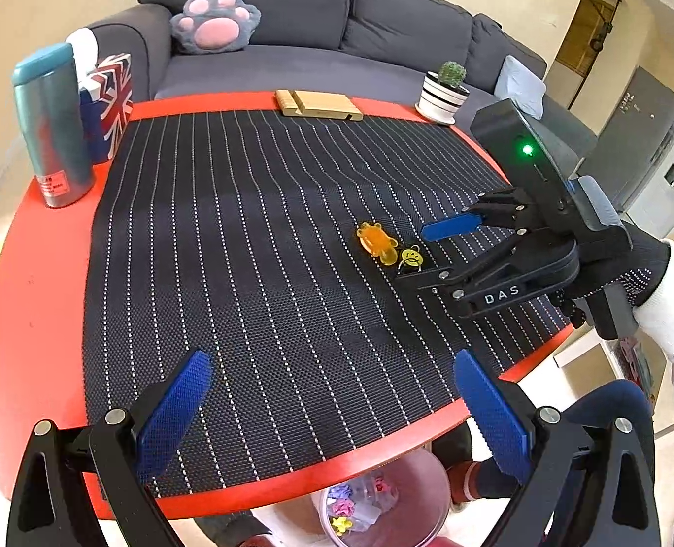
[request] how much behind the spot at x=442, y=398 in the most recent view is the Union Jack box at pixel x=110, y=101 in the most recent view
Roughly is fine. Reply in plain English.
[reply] It's 38 millimeters farther away.
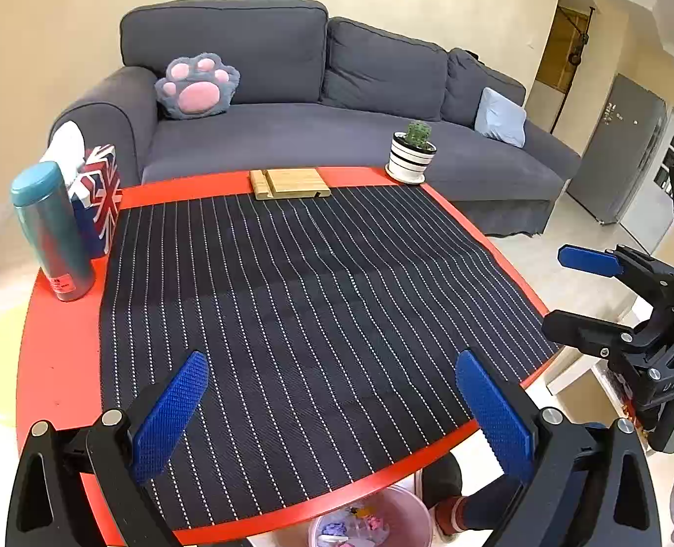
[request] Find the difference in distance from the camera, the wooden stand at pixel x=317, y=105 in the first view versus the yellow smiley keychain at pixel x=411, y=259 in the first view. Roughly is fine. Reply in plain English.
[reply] The wooden stand at pixel x=317, y=105 in the first view is farther by 154 millimeters.
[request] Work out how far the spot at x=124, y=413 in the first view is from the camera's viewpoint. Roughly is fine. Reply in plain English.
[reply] Roughly 63 millimeters from the viewpoint.
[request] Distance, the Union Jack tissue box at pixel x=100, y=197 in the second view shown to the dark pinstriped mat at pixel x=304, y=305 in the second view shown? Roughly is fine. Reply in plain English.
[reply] Around 308 millimeters, point to point.
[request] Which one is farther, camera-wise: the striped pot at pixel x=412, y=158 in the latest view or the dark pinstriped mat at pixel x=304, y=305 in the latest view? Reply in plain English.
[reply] The striped pot, by depth.
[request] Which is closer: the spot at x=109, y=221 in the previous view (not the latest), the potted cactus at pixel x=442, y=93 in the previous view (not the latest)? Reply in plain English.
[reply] That's the spot at x=109, y=221 in the previous view (not the latest).
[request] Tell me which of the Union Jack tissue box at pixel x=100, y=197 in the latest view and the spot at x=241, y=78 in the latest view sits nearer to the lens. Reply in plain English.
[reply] The Union Jack tissue box at pixel x=100, y=197 in the latest view, I think.
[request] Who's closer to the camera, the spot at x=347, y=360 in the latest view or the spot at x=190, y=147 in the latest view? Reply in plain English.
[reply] Looks like the spot at x=347, y=360 in the latest view.
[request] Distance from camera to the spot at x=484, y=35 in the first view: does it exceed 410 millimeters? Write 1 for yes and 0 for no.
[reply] 1
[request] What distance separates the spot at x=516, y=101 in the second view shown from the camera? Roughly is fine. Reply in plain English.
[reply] Roughly 1428 millimeters.
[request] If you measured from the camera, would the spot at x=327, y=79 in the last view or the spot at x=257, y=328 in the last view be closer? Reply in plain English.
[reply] The spot at x=257, y=328 in the last view sits closer.
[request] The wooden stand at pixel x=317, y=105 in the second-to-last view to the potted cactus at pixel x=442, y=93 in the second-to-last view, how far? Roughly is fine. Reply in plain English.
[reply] It comes to 254 millimeters.
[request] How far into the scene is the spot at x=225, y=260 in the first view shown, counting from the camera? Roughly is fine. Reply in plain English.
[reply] Roughly 220 millimeters.
